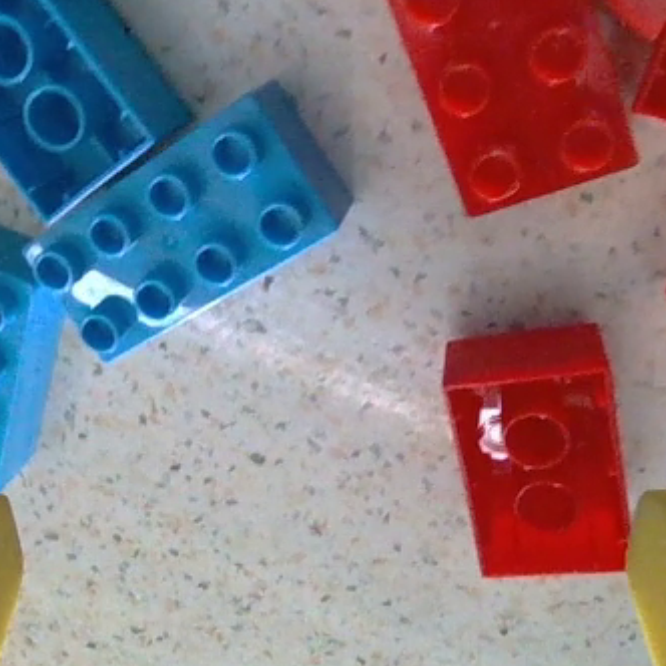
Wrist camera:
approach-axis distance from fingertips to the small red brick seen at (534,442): 5 cm
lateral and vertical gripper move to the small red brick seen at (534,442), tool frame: 4 cm to the right, 3 cm down
